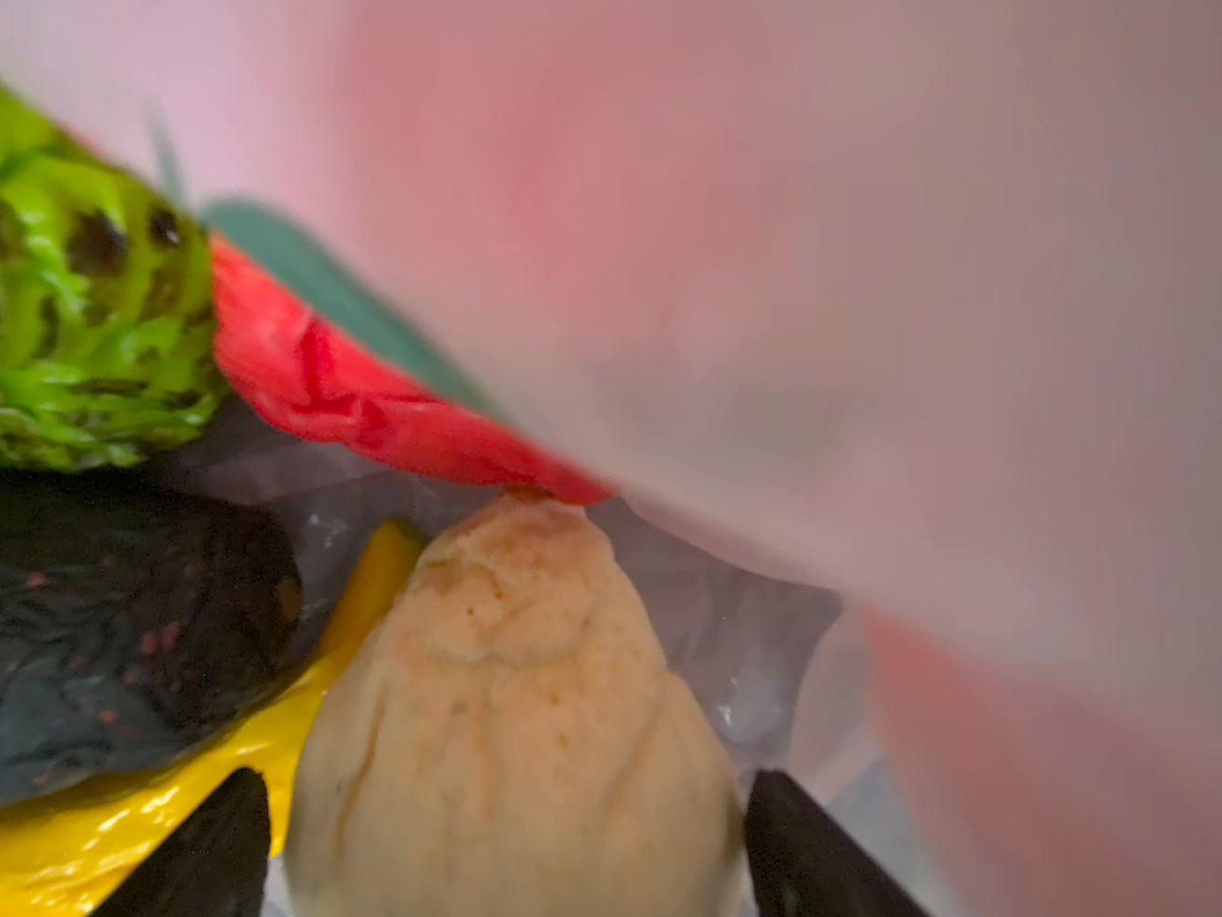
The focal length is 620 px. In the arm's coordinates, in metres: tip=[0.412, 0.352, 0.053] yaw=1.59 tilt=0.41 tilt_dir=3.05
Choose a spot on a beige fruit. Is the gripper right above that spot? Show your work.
Beige fruit: pixel (507, 656)
Where the gripper would land: (524, 798)
Error right in the image: about -0.004 m
Error up in the image: about 0.024 m
Image right, in the arm's axes = (cos(yaw), sin(yaw)) = (cos(1.59), sin(1.59)) = (-0.019, 1.000)
Image up, in the arm's axes = (-sin(yaw), cos(yaw)) = (-1.000, -0.019)
Move = error right * image right + error up * image up = -0.004 * (-0.019, 1.000) + 0.024 * (-1.000, -0.019) = (-0.024, -0.004) m
Target = tip + move = (0.412, 0.352) + (-0.024, -0.004) = (0.388, 0.348) m
Length of the move = sqrt((-0.024)^2 + (-0.004)^2) = 0.024 m
Lined up (within 0.02 m)? 0.024 >= 0.02, so no
